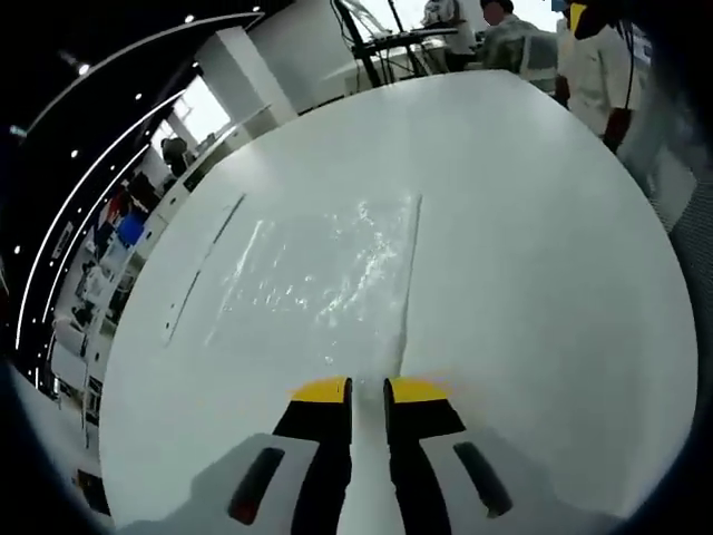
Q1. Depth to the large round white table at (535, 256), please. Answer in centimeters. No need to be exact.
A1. 13 cm, roughly.

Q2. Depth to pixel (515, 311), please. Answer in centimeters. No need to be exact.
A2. 12 cm, roughly.

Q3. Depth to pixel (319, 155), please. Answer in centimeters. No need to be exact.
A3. 35 cm, roughly.

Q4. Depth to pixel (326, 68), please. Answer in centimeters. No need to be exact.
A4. 318 cm, roughly.

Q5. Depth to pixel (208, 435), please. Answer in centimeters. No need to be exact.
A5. 14 cm, roughly.

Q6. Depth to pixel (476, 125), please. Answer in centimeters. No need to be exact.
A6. 24 cm, roughly.

